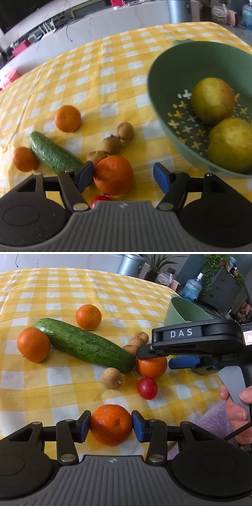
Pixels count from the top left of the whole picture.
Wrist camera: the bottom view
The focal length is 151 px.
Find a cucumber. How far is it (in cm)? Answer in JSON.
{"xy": [83, 345], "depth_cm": 18.1}
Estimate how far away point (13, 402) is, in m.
0.141
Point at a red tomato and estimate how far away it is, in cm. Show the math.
Pixel: (147, 387)
Edges: (137, 384), (157, 392)
Apparent size = sqrt((157 - 137)**2 + (392 - 384)**2) = 22 px
Actual size ~ 2.9 cm
Distance = focal length * actual size / apparent size = 151 * 2.9 / 22 = 19.9 cm
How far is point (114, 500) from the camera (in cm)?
3.8
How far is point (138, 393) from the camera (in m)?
0.200
